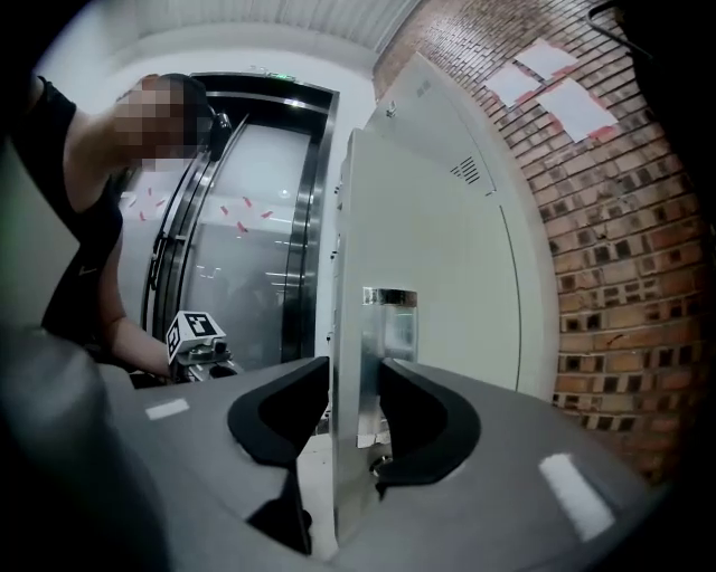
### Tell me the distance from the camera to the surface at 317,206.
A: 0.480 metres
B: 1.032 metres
B

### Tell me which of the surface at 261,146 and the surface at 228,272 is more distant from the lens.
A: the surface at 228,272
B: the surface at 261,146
B

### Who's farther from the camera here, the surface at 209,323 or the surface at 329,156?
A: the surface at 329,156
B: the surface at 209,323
A

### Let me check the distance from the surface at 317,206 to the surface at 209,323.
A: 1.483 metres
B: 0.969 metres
B

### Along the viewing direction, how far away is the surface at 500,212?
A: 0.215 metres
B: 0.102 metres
A

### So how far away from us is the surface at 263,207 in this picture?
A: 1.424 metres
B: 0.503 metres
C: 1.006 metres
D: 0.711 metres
C

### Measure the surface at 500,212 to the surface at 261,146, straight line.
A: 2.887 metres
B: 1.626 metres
B

